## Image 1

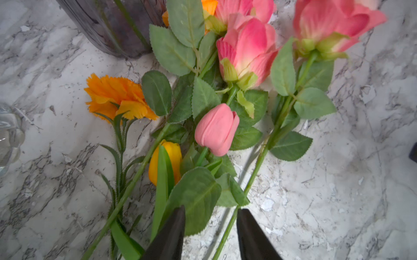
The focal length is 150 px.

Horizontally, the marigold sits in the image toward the left.
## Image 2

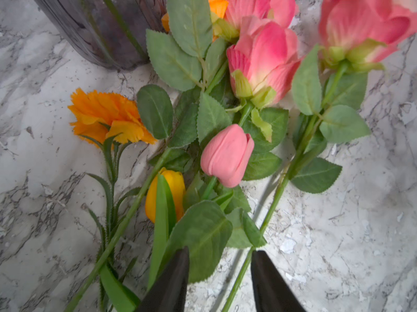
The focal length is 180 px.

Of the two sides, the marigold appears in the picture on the left.
